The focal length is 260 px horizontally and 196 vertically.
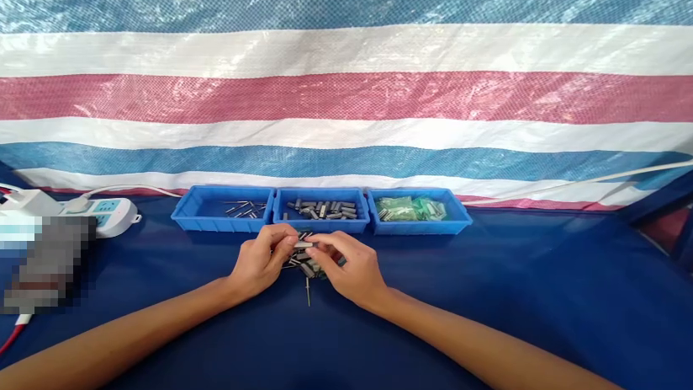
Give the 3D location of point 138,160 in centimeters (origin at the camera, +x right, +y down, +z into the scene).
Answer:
(-33.2, -7.2, 37.8)

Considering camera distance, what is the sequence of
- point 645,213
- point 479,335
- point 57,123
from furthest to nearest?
point 645,213, point 57,123, point 479,335

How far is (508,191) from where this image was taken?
498 mm

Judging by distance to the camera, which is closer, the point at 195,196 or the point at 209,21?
the point at 209,21

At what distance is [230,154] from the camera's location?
1.278 ft

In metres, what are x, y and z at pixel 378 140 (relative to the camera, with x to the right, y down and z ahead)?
(0.044, -0.105, 0.390)

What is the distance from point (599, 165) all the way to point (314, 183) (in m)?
0.446

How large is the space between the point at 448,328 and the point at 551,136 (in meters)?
0.346

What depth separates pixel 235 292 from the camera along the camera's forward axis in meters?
0.300

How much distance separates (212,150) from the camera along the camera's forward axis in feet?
1.244

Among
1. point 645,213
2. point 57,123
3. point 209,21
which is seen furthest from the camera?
point 645,213

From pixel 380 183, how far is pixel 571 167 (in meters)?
0.294

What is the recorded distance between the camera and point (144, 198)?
18.59 inches

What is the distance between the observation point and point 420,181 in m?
0.474

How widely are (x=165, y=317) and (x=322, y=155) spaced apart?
1.074ft

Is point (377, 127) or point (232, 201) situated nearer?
point (377, 127)

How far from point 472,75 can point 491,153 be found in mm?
155

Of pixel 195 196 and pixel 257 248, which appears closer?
pixel 257 248

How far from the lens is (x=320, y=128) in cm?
35.4

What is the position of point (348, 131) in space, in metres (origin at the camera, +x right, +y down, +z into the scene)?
(0.001, -0.115, 0.363)

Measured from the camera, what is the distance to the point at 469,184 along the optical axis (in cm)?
47.5

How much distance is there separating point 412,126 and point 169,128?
332 mm

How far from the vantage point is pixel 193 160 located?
0.394 m
